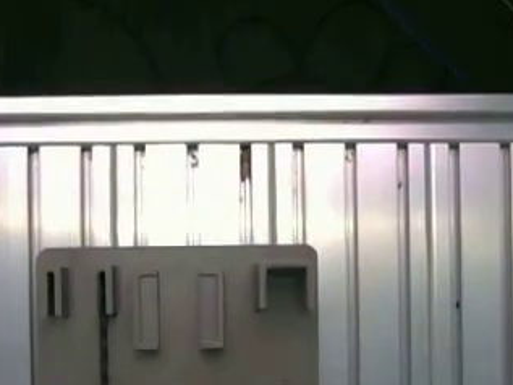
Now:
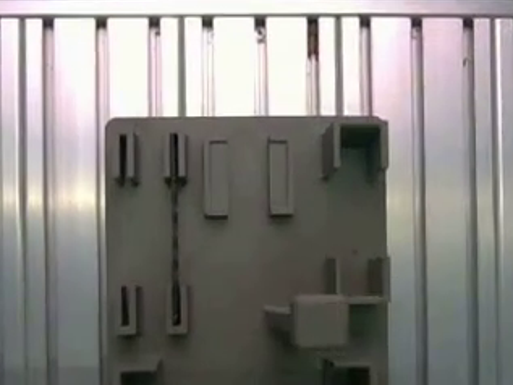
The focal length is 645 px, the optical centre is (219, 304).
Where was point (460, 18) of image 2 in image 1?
[394, 143]
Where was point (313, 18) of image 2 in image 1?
[245, 144]
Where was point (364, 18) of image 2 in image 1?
[298, 144]
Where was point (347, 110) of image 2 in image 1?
[280, 239]
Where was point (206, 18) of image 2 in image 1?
[138, 145]
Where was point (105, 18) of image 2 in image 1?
[37, 146]
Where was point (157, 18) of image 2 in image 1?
[89, 146]
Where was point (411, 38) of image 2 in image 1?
[346, 162]
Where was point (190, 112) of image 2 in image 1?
[122, 242]
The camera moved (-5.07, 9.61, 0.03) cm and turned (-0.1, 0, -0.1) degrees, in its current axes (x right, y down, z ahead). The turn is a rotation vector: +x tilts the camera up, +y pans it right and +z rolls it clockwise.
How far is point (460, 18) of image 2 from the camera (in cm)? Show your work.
In image 1: (394, 143)
Lens distortion: small
With the camera's turn undone = (394, 143) rotated by (0.1, 0, 0.1) degrees = (394, 142)
Shift in y = 142 - 18 = 124 px
Pixels from centre = 142 - 304 = -162 px
Depth = (focal length * move down - pixels from centre * move ahead) / shift = (645 * 9.61 - (-162) * 0.03) / 124 = (6198.45 - (-4.86)) / 124 = 6203.31 / 124 = 50.0 cm
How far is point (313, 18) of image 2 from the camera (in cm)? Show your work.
In image 1: (245, 144)
Lens distortion: small
With the camera's turn undone = (245, 144) rotated by (0.1, 0, 0.1) degrees = (245, 143)
Shift in y = 143 - 18 = 125 px
Pixels from centre = 143 - 304 = -161 px
Depth = (focal length * move down - pixels from centre * move ahead) / shift = (645 * 9.61 - (-161) * 0.03) / 125 = (6198.45 - (-4.83)) / 125 = 6203.28 / 125 = 49.6 cm
